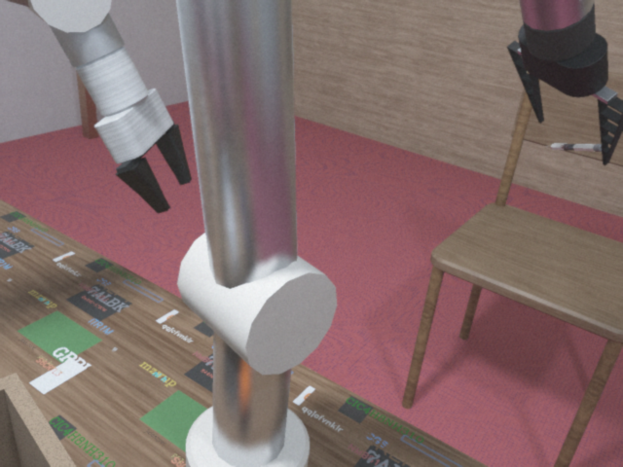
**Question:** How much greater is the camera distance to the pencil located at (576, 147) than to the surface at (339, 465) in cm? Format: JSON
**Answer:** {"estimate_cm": 16.1}

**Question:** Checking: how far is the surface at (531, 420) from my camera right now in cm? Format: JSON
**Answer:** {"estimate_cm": 149.1}

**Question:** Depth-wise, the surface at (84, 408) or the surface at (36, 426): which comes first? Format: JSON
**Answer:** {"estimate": "surface at (36, 426)"}

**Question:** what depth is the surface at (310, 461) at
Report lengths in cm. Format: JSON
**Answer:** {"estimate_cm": 53.7}

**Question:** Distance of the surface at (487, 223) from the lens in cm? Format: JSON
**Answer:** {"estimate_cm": 144.9}

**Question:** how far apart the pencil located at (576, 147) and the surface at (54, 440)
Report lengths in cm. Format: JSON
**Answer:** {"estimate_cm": 63.7}

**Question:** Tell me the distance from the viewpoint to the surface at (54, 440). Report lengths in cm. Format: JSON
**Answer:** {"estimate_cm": 38.8}

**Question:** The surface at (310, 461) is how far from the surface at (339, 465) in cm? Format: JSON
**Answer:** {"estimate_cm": 2.8}

